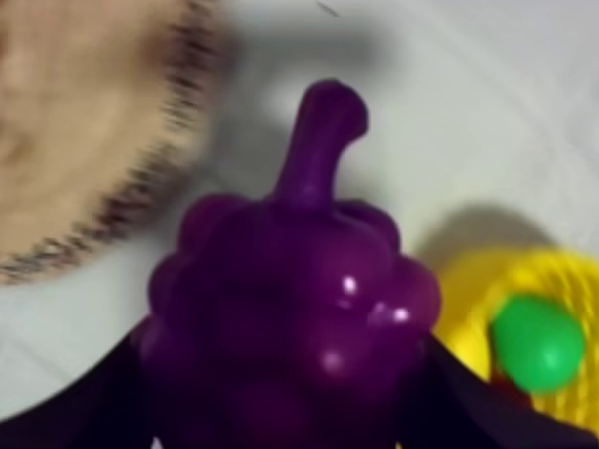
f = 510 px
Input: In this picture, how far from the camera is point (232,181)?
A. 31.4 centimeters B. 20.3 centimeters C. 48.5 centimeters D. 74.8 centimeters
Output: A
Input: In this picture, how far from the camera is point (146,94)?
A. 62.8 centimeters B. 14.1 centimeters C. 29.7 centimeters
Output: C
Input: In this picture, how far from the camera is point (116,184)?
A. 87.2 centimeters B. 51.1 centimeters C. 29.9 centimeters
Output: C
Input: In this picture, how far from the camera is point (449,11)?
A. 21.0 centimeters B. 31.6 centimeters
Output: B
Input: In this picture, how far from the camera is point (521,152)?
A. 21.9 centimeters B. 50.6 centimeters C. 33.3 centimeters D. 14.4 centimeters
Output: C
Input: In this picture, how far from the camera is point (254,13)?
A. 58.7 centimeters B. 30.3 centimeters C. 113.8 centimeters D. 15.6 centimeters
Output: B
